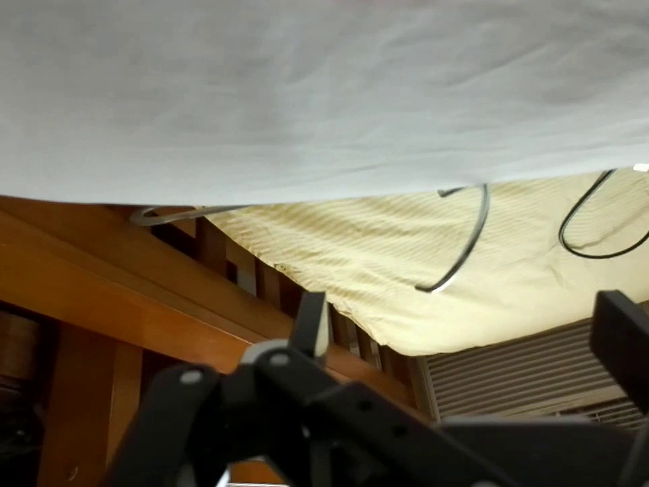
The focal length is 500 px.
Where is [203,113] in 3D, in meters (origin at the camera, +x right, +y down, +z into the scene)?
(-0.024, -0.026, 0.104)

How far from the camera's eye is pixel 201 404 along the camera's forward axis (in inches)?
3.94

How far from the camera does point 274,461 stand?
0.113 m

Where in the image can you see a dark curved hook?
(465, 251)

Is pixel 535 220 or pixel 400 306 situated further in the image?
pixel 400 306

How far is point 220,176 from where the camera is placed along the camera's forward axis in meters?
0.130

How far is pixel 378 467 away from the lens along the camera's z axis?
0.079 metres

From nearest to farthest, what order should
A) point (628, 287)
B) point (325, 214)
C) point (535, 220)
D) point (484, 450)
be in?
point (484, 450), point (325, 214), point (535, 220), point (628, 287)

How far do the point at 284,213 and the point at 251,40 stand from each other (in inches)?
13.06

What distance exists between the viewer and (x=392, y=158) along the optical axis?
0.413 ft

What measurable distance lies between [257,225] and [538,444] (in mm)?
358

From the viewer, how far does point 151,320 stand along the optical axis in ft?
1.188

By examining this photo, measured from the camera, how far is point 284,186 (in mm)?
138

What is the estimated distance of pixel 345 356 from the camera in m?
0.640

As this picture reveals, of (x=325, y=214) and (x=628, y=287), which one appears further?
(x=628, y=287)

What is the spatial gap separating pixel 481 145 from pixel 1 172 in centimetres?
11.6

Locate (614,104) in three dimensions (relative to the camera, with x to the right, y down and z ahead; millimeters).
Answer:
(68, -33, 112)

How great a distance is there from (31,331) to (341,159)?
83.6cm
